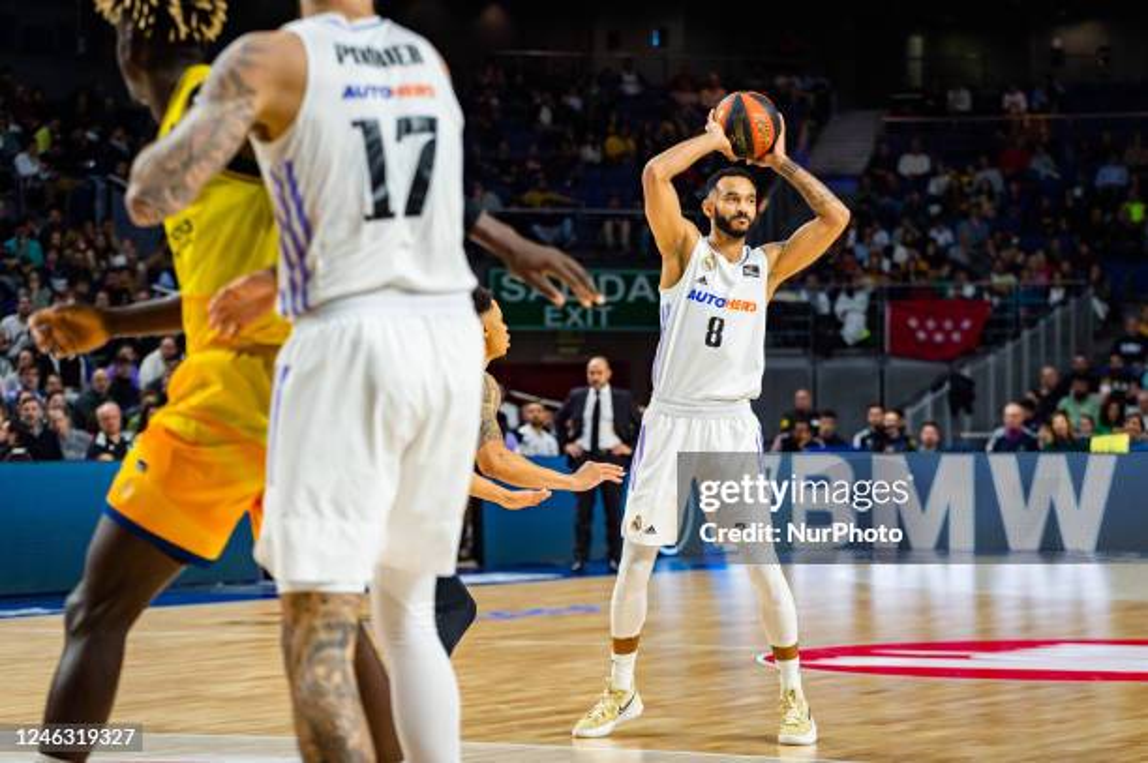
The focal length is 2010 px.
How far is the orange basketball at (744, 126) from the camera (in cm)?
860.9
